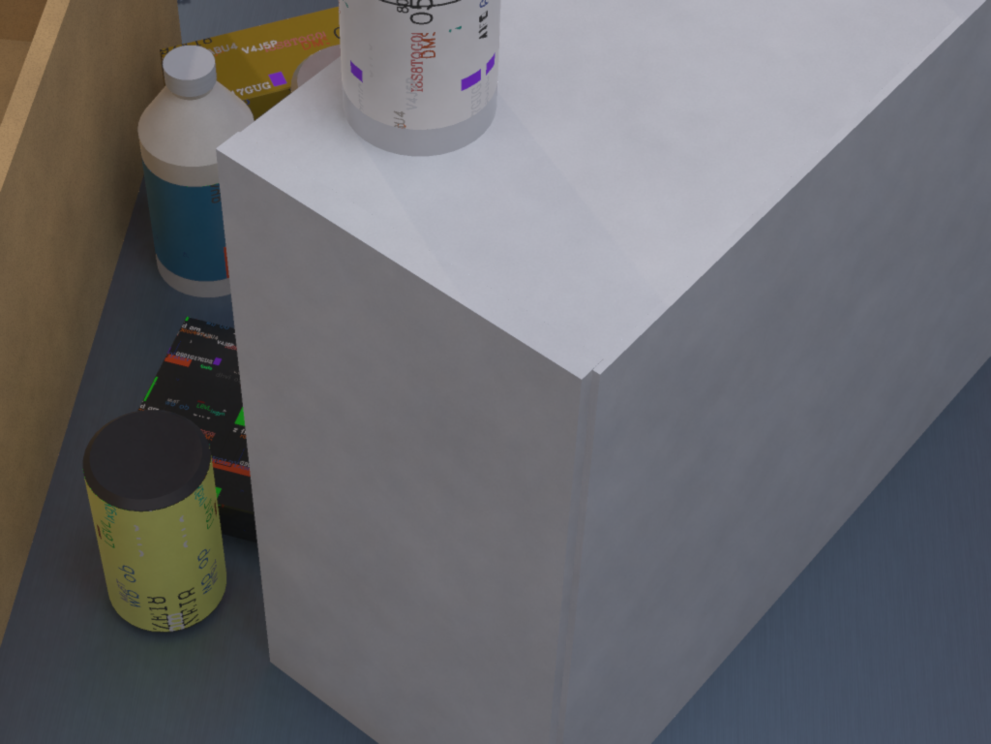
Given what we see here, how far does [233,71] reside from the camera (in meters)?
1.332

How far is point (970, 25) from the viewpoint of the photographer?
3.010 ft

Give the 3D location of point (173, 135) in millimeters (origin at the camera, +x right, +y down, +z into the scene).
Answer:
(-189, -139, 1220)

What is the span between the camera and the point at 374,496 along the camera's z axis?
940 millimetres

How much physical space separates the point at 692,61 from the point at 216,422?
438 millimetres

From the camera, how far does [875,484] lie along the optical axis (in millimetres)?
1227

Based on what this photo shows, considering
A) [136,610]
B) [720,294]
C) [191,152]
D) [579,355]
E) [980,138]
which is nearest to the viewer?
[579,355]

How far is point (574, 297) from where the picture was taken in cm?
79.8

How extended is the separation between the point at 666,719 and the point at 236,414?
0.308 metres

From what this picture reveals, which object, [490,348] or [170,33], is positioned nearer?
[490,348]

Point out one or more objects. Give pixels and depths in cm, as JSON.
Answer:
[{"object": "bottle", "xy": [189, 170], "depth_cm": 122.7}]

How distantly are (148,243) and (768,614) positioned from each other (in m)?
0.468

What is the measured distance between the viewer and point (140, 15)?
4.359 feet

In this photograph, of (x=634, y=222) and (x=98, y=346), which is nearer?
(x=634, y=222)

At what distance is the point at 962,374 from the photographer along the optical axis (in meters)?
1.262

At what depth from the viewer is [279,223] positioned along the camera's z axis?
0.847 m

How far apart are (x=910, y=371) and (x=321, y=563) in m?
0.354

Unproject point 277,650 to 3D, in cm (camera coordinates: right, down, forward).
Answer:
(-11.8, 15.0, 112.6)
